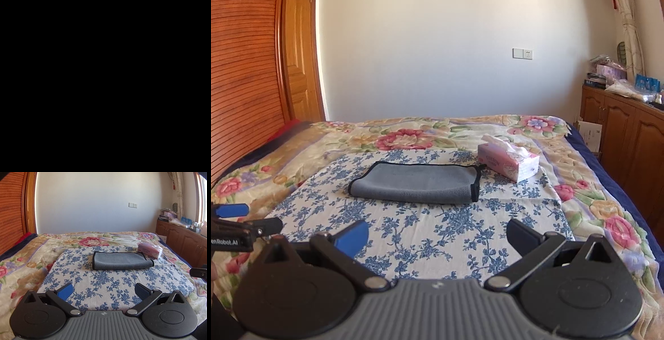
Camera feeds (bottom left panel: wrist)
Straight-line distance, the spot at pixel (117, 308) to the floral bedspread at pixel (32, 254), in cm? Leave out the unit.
61.6
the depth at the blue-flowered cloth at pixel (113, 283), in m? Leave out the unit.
0.342
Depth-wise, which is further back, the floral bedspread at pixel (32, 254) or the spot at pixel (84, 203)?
spot at pixel (84, 203)
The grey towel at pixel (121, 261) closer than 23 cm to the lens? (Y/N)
N
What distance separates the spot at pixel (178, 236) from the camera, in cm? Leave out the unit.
113.1
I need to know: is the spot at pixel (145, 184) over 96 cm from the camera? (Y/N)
Y
